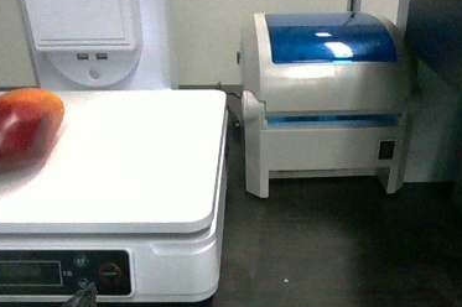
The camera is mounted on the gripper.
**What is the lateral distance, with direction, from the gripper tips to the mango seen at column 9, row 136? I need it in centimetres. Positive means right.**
-19.6

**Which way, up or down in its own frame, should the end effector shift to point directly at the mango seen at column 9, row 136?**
down

